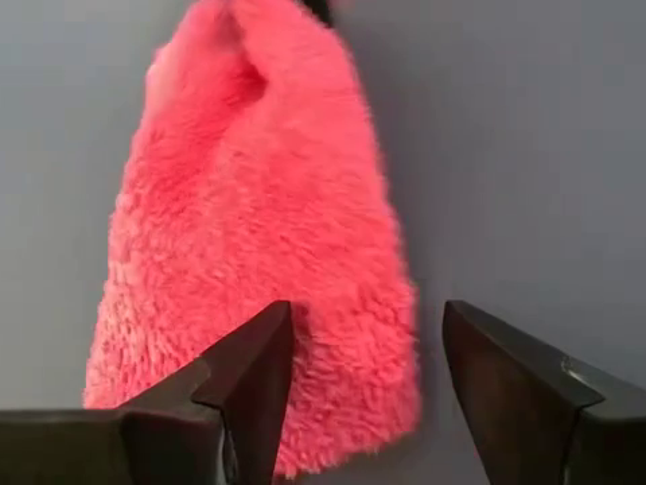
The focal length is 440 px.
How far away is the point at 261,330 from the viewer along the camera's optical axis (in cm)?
8.6

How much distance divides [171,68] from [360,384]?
11.0 centimetres

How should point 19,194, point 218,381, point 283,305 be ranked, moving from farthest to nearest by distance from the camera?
1. point 19,194
2. point 283,305
3. point 218,381

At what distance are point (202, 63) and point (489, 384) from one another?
0.118m

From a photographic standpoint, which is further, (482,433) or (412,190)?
(412,190)

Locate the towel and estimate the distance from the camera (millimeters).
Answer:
(256, 231), 118 millimeters

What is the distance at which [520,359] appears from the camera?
72 mm

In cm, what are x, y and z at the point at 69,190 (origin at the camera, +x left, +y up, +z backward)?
(10.4, 2.1, -17.9)

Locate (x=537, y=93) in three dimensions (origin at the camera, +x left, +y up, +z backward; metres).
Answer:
(-0.061, 0.042, -0.122)

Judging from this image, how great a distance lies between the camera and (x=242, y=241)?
0.119 metres

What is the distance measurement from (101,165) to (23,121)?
2.50 inches

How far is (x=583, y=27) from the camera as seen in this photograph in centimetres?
12.3

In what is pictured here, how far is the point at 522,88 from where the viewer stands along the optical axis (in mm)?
124

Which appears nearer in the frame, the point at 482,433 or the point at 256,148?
the point at 482,433

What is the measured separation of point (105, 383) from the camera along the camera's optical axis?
0.400 ft

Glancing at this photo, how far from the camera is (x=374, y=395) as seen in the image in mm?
106

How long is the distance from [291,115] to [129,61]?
0.368ft

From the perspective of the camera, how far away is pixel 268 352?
79mm
